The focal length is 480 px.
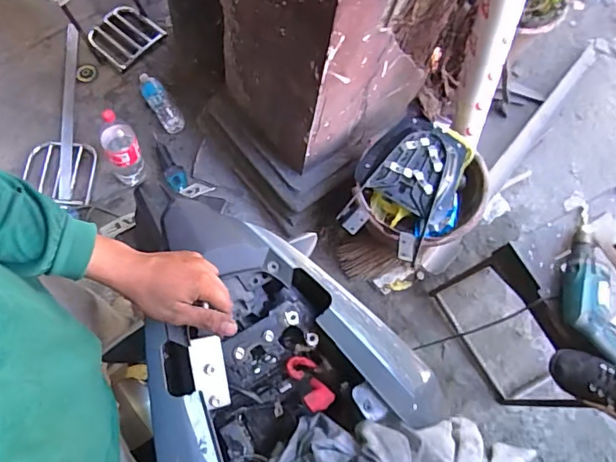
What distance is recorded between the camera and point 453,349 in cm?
151.4

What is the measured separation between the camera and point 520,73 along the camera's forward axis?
1.932m

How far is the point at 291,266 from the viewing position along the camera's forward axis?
62.4 cm

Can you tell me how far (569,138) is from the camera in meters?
1.888

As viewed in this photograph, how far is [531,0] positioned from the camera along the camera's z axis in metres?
1.593

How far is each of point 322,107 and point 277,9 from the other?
0.246m

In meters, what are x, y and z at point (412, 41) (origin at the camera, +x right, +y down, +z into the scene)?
(0.266, -0.489, 1.280)

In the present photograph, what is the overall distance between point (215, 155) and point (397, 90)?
2.071 ft

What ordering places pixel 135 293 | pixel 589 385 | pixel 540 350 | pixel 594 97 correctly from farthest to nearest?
pixel 594 97 → pixel 540 350 → pixel 589 385 → pixel 135 293

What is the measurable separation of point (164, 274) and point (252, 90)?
3.335 feet

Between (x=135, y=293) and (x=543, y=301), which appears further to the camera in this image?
(x=543, y=301)

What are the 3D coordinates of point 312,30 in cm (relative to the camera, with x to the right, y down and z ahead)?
(0.6, -41.1, 99.4)

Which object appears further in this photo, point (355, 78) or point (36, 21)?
point (36, 21)

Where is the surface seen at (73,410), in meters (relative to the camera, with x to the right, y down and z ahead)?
(-0.199, 0.153, 0.385)

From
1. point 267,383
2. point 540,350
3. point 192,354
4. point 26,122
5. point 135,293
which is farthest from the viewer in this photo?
point 26,122

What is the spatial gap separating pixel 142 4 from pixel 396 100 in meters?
1.119

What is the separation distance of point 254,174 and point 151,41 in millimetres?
747

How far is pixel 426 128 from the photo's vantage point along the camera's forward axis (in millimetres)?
1389

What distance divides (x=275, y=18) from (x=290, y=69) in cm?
13.0

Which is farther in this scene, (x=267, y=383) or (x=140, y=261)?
(x=267, y=383)

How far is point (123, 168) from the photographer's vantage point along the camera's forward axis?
61.47 inches

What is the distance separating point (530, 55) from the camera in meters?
1.969

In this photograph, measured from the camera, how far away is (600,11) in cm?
213.7
